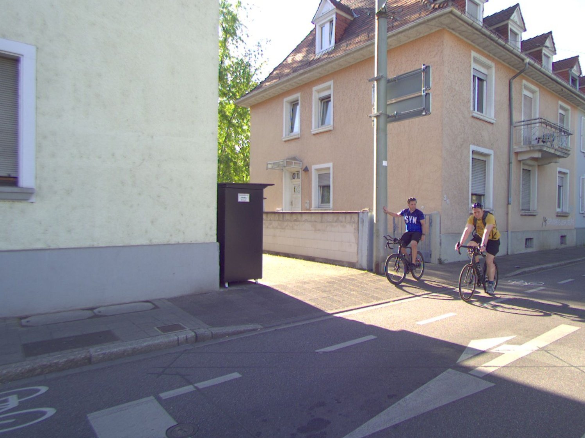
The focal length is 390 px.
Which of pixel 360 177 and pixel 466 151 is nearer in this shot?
pixel 466 151

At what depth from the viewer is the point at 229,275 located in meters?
7.54

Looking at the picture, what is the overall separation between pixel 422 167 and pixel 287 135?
7652 mm

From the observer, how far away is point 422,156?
12.4 metres

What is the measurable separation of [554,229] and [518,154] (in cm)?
491

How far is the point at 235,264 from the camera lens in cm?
753

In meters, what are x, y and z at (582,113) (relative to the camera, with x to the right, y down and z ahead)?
(15.45, -5.39, 19.78)

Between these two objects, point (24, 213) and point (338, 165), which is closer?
point (24, 213)

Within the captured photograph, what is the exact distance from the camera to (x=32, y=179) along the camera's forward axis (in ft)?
18.5

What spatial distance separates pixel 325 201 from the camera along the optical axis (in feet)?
55.7

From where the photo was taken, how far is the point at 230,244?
24.6ft

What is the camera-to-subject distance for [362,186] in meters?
14.6

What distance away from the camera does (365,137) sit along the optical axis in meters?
14.4

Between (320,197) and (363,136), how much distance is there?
3516mm

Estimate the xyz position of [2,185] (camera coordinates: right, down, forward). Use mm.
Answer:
(-3802, -427, 5319)

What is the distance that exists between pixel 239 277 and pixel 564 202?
62.0 feet

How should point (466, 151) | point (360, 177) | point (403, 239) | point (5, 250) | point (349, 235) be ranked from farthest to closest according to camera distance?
point (360, 177), point (466, 151), point (349, 235), point (403, 239), point (5, 250)

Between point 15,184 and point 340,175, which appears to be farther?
point 340,175

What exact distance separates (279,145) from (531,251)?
12.0 metres

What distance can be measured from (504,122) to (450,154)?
408 centimetres

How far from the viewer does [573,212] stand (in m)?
19.2

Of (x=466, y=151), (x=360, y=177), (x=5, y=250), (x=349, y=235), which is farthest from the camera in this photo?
(x=360, y=177)

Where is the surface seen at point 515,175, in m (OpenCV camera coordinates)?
(8.90, -1.66, 14.96)
